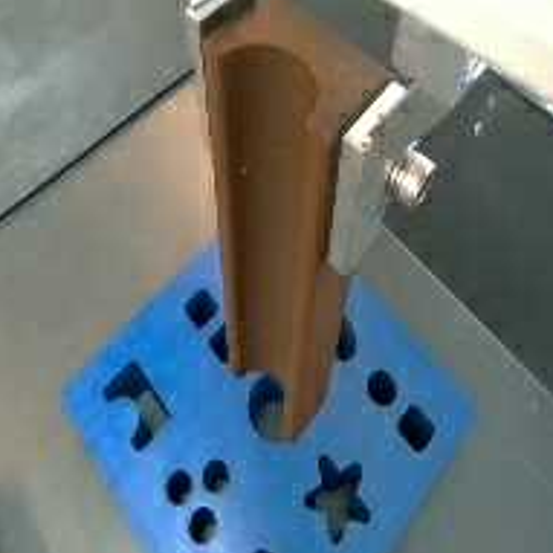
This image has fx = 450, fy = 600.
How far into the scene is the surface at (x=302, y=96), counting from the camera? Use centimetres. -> Approximately 12.6 centimetres.
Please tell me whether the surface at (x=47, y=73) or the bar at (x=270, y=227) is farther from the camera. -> The surface at (x=47, y=73) is deeper.
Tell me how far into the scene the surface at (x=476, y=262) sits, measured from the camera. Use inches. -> The surface at (x=476, y=262) sits about 16.0 inches away.
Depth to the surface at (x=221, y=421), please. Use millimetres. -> Estimated at 333 millimetres.
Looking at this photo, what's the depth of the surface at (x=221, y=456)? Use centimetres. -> Its depth is about 32.2 centimetres.
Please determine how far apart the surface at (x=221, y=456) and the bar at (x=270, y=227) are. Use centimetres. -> It comes to 19.8 centimetres.
